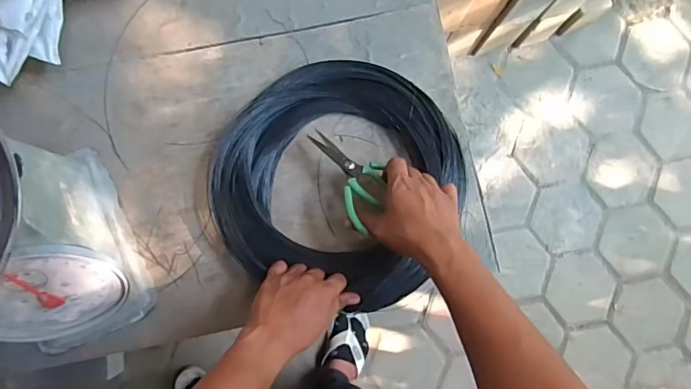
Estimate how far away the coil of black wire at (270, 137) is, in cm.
66.6
